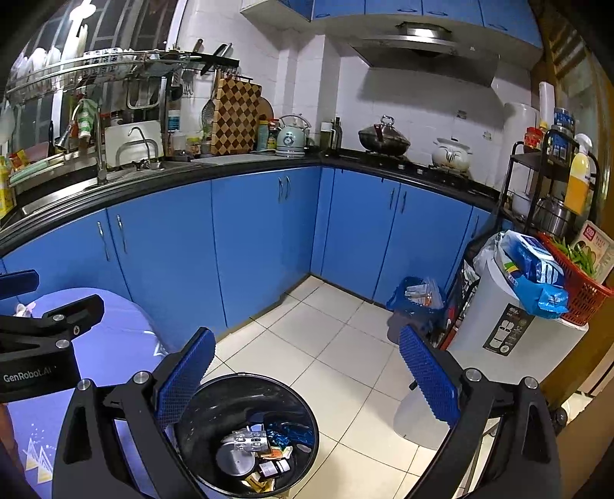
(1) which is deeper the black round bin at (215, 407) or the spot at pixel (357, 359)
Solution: That would be the spot at pixel (357, 359).
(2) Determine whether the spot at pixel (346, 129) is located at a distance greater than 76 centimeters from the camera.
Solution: Yep.
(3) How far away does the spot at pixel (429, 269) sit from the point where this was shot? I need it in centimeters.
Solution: Looks like 111 centimeters.
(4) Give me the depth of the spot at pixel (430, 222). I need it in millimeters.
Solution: 1021 millimeters from the camera.
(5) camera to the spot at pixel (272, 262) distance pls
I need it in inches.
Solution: 46 inches, roughly.
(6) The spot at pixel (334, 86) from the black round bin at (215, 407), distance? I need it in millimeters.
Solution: Looks like 1950 millimeters.
